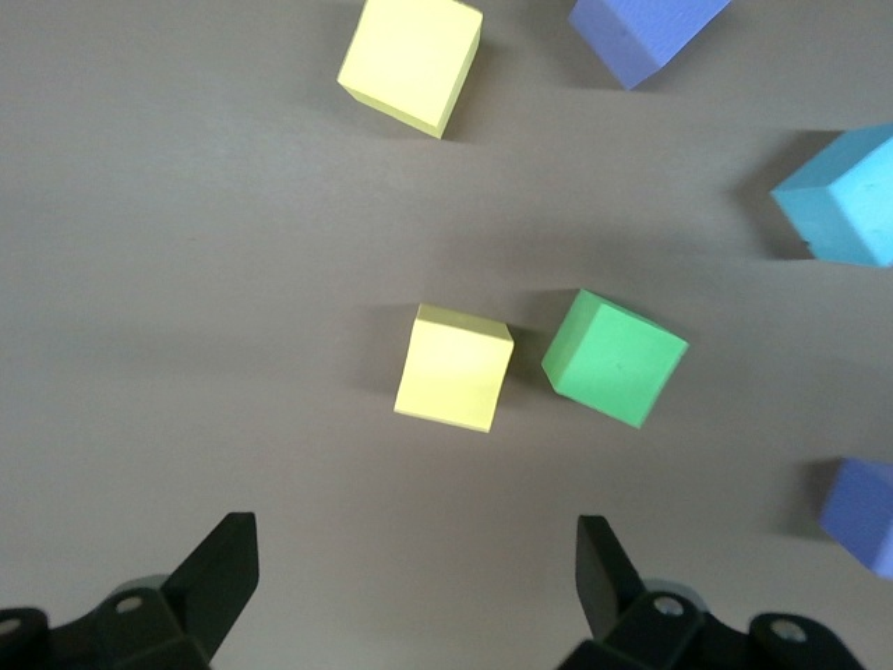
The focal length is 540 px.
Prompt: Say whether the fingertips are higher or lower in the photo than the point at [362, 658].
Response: Higher

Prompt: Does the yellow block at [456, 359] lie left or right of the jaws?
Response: Right

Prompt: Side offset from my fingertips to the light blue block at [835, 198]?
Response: Right 23.2 centimeters

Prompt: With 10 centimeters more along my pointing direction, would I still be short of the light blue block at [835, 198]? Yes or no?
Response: Yes

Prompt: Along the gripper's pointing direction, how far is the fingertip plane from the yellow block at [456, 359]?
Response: About 17.1 centimeters

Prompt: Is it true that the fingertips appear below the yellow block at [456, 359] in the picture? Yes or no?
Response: Yes

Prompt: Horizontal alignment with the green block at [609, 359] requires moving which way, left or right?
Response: Right

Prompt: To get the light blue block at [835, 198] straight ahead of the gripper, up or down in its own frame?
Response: Up

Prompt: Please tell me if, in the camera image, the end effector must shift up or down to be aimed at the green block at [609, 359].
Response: Up

